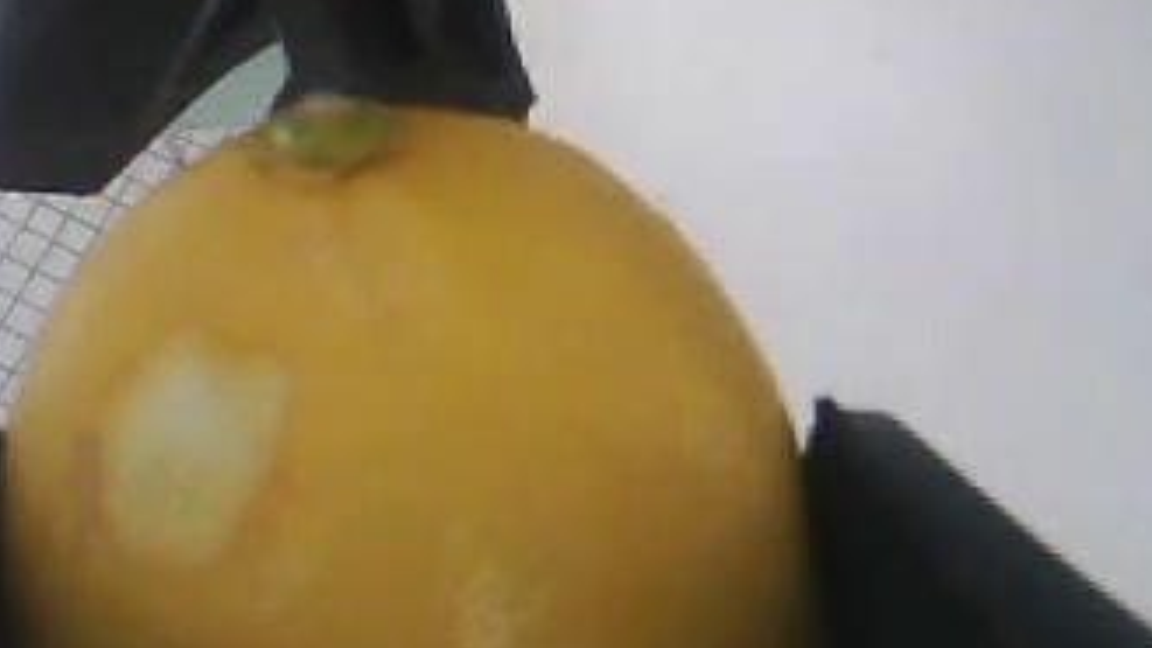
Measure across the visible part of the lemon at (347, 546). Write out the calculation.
Actual span ≈ 4.7 cm
Opposite edges: (8, 546), (803, 546)
Apparent span = 803 - 8 = 795 px
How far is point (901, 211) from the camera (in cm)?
40.4
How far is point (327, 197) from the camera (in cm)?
10.2
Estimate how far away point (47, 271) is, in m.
0.318
